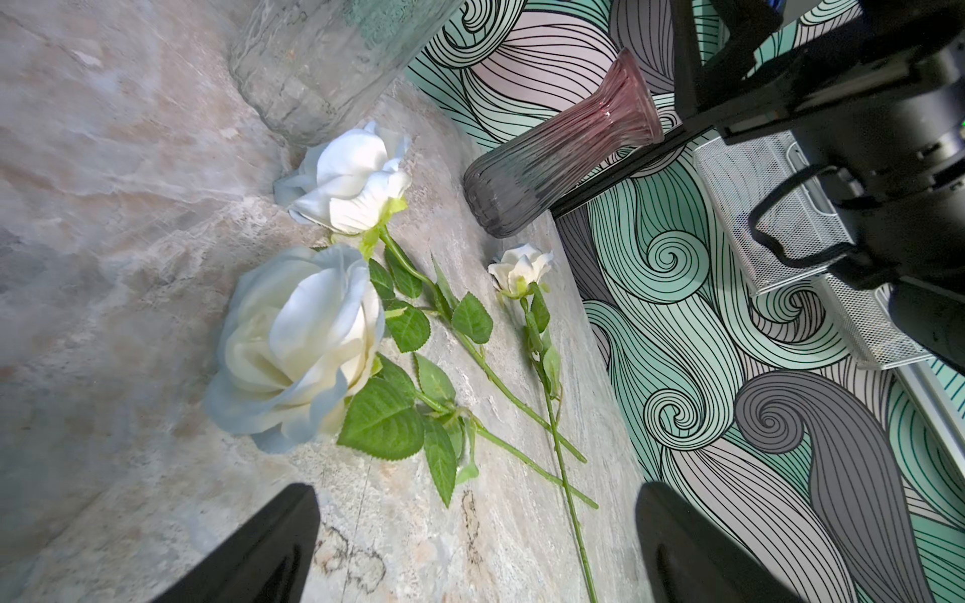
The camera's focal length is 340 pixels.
Prompt: If the image were spun a whole turn in its own plane, would the white rose at x=306, y=317 lie to the right or left of the purple vase?
1. left
2. right
Response: 1.

Prompt: Wiping the photo from its right edge toward its left edge, which gets reached sooner, the white rose at x=306, y=317 or the purple vase?
1. the purple vase
2. the white rose
Response: 1.

Prompt: If the photo is rotated 90 degrees clockwise, which ends up farther left: the purple vase or the white rose at x=306, y=317?
1. the purple vase
2. the white rose
Response: 2.

